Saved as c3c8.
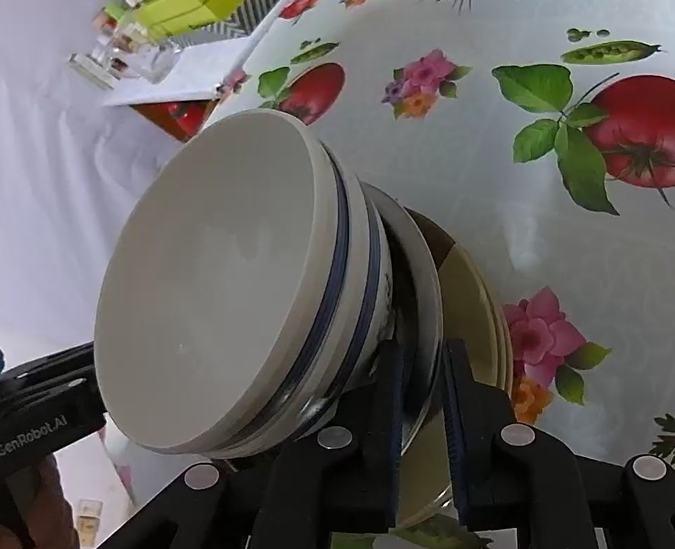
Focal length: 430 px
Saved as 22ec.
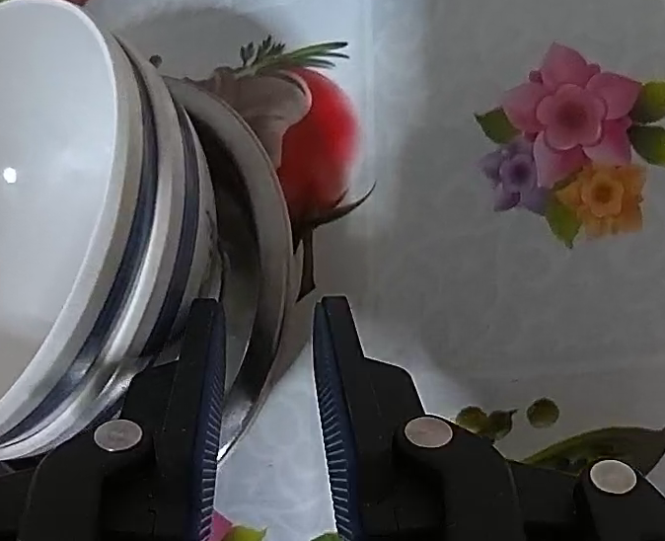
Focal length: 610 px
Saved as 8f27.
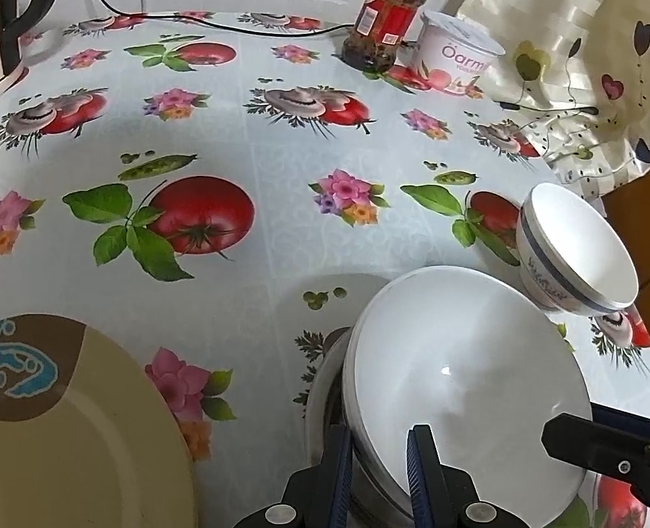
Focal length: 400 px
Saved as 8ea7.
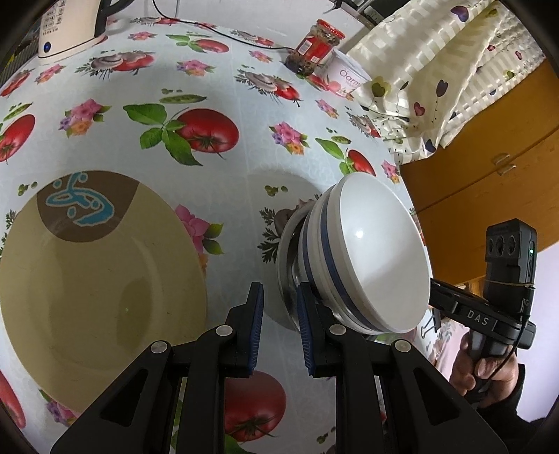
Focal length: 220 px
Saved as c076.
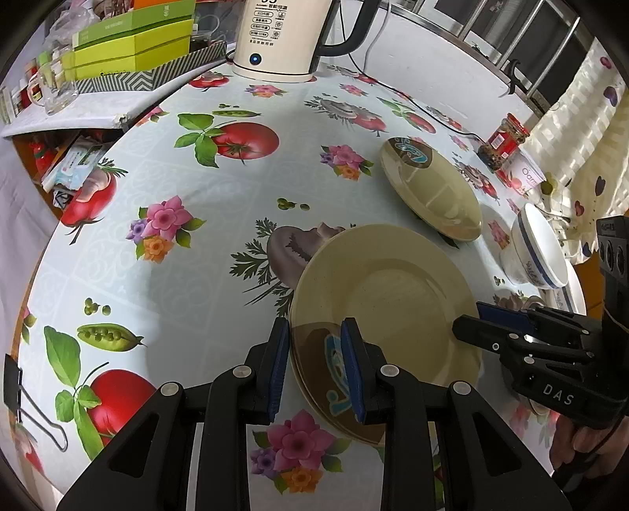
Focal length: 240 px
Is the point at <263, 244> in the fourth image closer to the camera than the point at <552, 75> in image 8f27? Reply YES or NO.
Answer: YES
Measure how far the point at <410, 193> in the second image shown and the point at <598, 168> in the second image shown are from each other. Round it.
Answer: 5 cm
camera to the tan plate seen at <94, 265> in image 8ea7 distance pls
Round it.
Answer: 9 cm
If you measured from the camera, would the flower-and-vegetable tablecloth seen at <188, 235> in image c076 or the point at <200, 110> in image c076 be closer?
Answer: the flower-and-vegetable tablecloth seen at <188, 235> in image c076
